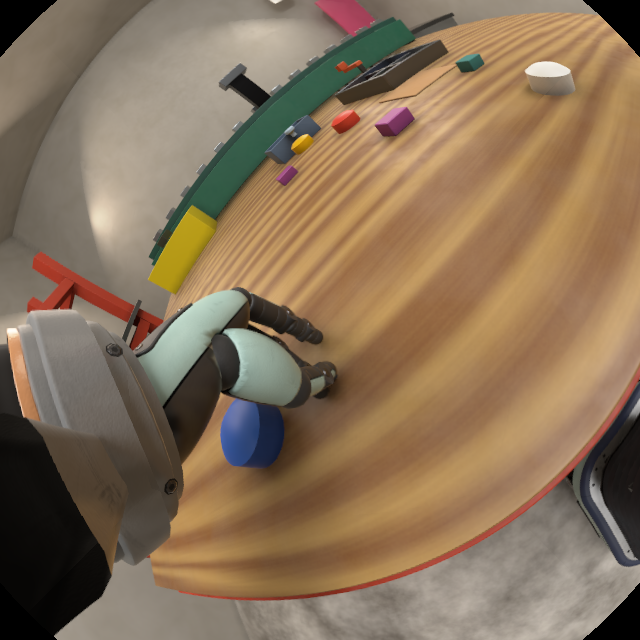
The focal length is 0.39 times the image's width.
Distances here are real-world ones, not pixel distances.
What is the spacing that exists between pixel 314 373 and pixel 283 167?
0.60 m

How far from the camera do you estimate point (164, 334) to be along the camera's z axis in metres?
0.06

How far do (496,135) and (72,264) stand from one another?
3.61m

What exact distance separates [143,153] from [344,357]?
2902 mm

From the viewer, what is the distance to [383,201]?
201 mm

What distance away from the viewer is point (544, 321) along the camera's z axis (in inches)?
3.21

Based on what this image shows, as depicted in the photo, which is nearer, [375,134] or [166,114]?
[375,134]

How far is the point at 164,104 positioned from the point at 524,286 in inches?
117.85

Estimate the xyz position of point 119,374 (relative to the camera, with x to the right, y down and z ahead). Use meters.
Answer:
(-0.038, 0.010, 0.036)

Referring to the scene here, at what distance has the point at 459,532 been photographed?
67 millimetres

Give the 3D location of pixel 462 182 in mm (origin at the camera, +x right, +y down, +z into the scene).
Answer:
(107, -103, 146)

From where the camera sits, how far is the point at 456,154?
160mm

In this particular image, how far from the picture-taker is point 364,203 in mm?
220

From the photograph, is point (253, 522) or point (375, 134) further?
point (375, 134)

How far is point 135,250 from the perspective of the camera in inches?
86.80

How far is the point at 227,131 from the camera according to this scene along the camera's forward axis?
1896 millimetres

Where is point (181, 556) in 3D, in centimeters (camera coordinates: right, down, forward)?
(-17.9, 30.5, 18.0)

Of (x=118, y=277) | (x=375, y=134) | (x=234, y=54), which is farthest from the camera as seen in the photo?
(x=118, y=277)

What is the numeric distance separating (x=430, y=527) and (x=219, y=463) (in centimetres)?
20.1

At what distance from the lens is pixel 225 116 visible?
5.865 ft

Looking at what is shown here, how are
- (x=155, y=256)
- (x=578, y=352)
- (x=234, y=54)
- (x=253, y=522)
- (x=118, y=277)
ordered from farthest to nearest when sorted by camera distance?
(x=118, y=277), (x=234, y=54), (x=155, y=256), (x=253, y=522), (x=578, y=352)

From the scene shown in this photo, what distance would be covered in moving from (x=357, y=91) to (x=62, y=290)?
1.36 metres

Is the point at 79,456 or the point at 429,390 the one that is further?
the point at 429,390
